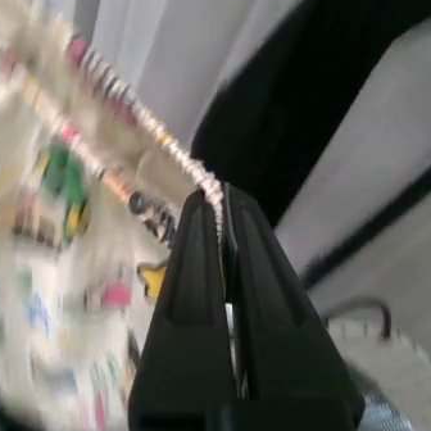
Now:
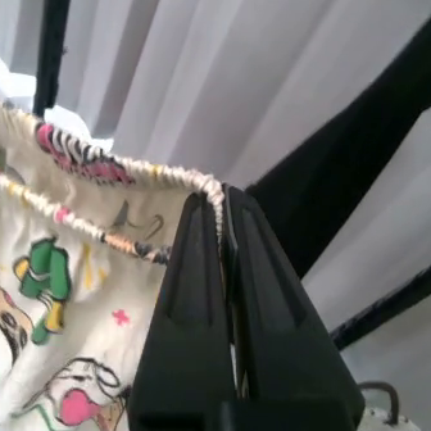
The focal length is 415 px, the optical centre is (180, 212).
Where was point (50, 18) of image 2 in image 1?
out of view
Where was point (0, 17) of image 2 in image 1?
out of view
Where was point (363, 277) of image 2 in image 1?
[355, 204]
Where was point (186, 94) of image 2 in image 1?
[167, 27]
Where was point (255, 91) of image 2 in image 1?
[238, 18]
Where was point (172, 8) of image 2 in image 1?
out of view
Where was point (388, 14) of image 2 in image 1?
out of view
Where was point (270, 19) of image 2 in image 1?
out of view
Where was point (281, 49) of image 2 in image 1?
out of view
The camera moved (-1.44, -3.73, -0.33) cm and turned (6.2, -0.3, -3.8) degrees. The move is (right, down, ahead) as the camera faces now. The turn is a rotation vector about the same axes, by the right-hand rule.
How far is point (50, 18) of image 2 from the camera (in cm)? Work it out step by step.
In image 1: out of view, so can't triangulate
Depth by eye: about 71.7 cm
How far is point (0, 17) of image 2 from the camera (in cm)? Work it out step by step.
In image 1: out of view, so can't triangulate
Depth by eye: about 131.3 cm
